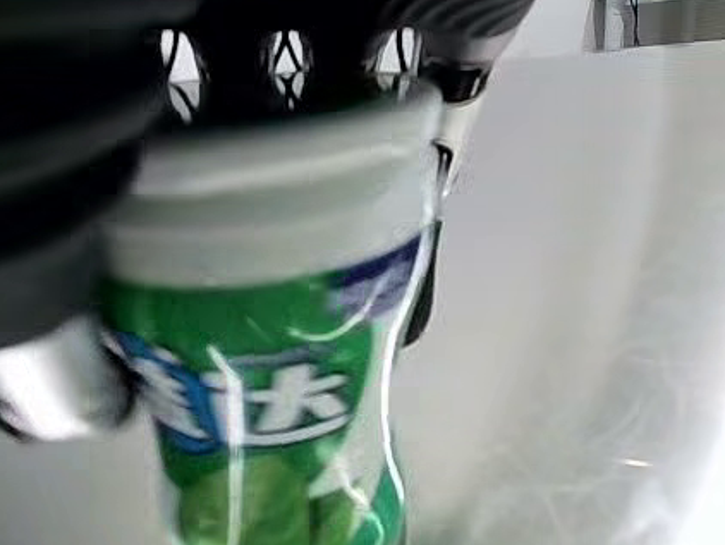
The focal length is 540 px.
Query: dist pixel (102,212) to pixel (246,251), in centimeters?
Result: 2.1 centimeters
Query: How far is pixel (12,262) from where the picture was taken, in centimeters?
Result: 5.6 centimeters
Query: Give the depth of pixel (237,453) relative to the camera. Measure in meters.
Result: 0.092 meters
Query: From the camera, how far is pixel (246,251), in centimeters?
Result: 7.5 centimeters
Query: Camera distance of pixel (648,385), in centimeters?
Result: 19.2 centimeters
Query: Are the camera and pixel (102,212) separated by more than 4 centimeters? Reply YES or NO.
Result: YES
